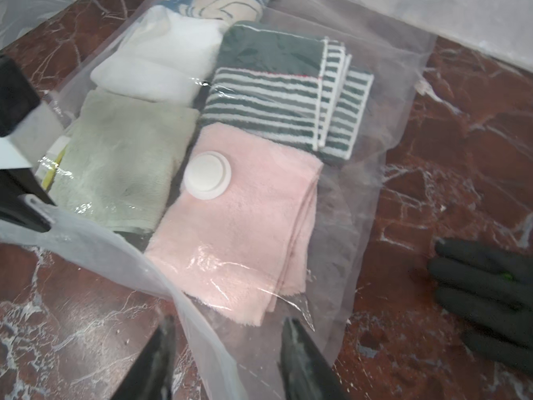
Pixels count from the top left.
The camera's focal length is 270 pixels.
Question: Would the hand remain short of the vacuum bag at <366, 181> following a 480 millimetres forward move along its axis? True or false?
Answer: False.

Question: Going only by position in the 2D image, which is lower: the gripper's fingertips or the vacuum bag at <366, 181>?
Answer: The gripper's fingertips.

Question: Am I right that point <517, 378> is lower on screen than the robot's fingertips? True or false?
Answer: True.

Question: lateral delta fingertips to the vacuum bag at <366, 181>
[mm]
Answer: 162 millimetres to the right.

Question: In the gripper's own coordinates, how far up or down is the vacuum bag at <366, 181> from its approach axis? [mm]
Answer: 62 millimetres down.

